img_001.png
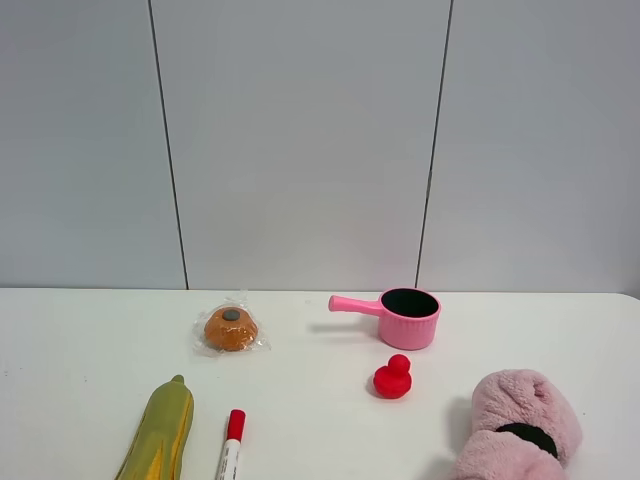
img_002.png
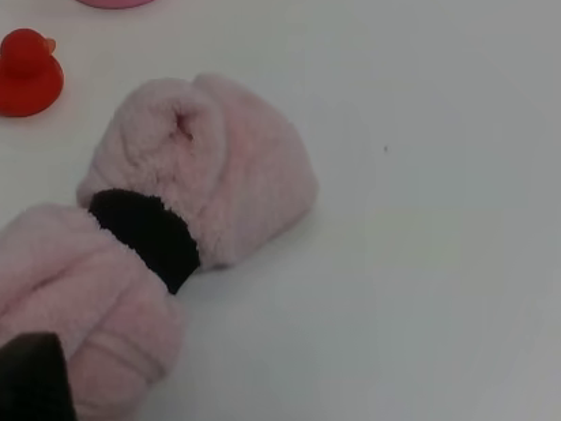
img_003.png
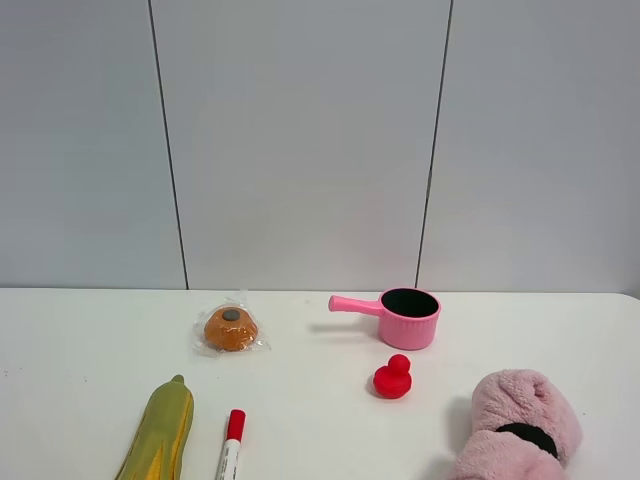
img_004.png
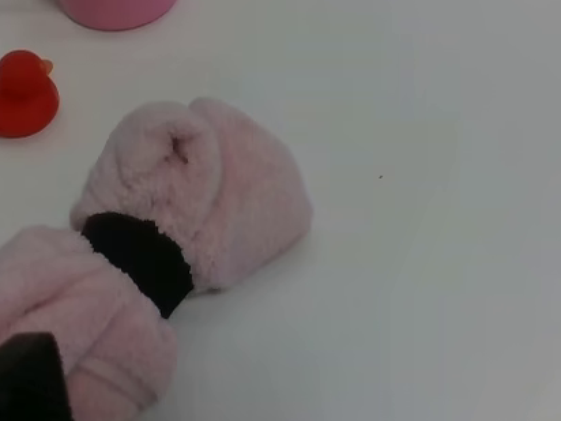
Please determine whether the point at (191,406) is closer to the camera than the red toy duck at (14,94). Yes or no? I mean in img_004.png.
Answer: Yes
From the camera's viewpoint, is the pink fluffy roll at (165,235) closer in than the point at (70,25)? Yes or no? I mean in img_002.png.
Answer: Yes
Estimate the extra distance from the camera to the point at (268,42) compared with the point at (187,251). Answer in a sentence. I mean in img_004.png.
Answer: The range offset of the point at (268,42) beyond the point at (187,251) is 6.0 inches.
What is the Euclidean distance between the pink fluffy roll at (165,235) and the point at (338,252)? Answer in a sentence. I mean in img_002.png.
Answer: Measured in 3D, the distance from the pink fluffy roll at (165,235) to the point at (338,252) is 3.9 inches.
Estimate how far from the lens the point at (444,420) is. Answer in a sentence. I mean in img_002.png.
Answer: The distance between the lens and the point at (444,420) is 14.4 inches.
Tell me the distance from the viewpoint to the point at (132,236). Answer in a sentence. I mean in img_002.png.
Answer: The range from the camera to the point at (132,236) is 13.7 inches.
